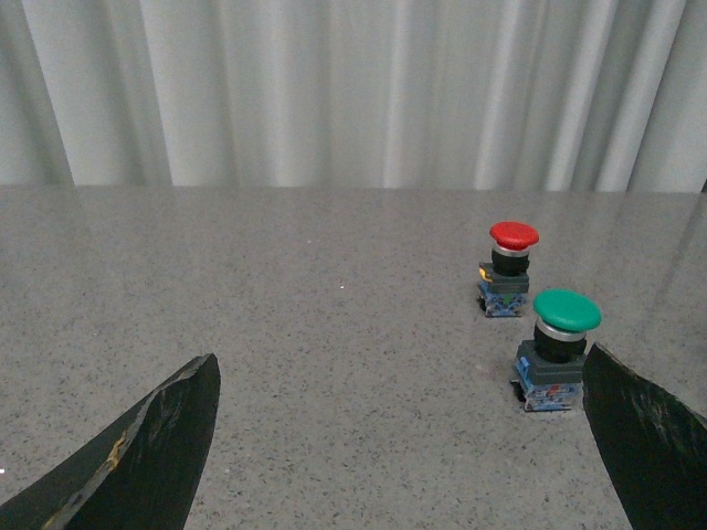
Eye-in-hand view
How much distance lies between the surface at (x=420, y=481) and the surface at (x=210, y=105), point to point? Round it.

In the real scene, the surface at (x=420, y=481) and the surface at (x=210, y=105) are separated by 0.58 m, point to point.

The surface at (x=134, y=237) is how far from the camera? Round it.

Measured from the camera, the surface at (x=134, y=237) is 0.52 m away.

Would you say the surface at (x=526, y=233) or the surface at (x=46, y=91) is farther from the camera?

Looking at the surface at (x=526, y=233) and the surface at (x=46, y=91), the one further back is the surface at (x=46, y=91).

